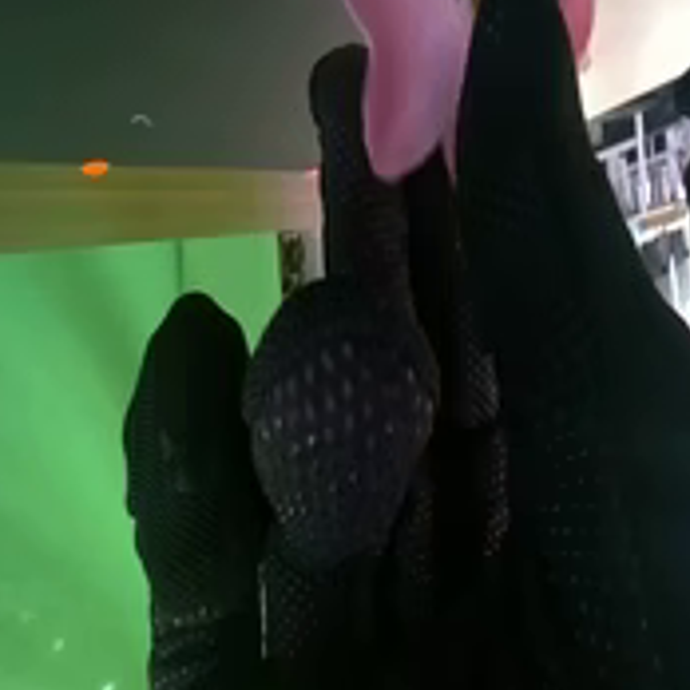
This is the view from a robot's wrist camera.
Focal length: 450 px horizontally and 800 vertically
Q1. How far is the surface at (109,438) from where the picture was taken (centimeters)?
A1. Approximately 97.4 cm.

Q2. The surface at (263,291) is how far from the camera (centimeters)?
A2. Approximately 125.8 cm.

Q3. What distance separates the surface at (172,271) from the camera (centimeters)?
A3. Approximately 112.4 cm.

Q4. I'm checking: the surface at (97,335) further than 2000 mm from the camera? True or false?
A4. False.

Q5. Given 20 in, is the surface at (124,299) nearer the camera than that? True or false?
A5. False.

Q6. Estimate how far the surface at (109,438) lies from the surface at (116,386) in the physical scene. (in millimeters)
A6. Approximately 66 mm.

